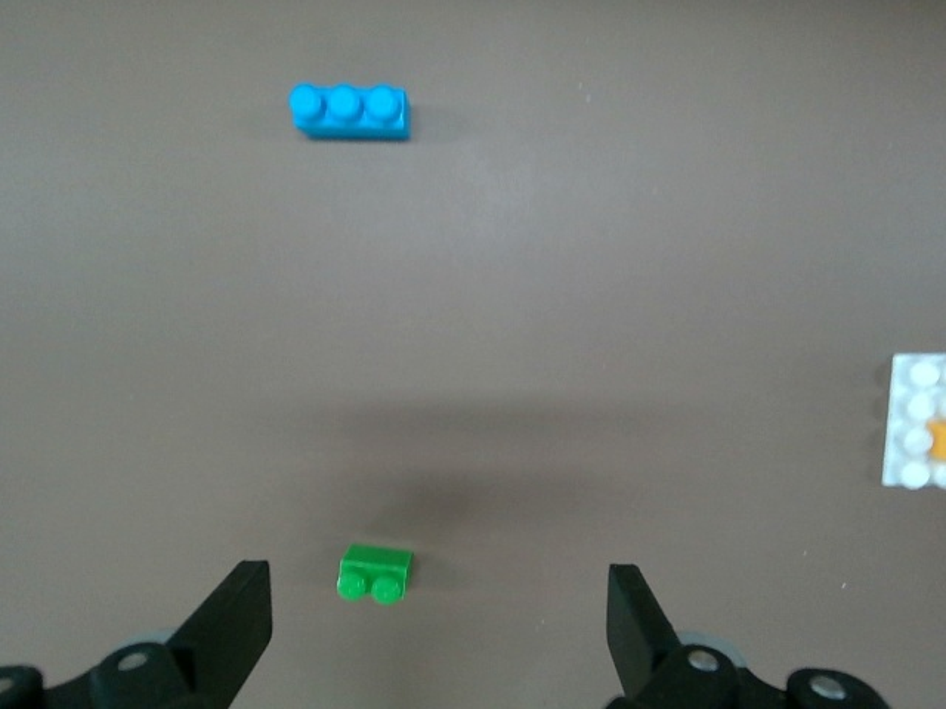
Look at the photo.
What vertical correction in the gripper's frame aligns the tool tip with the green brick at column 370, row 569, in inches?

Down 6.4 in.

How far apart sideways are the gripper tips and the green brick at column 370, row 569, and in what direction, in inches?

Left 3.6 in.

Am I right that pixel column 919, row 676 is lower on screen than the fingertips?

Yes.

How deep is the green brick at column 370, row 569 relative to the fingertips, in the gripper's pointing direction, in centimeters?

35.4 cm.

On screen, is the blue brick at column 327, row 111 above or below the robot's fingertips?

Above.

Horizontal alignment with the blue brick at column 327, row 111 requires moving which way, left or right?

Left.

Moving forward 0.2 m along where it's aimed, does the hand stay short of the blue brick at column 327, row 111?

Yes.

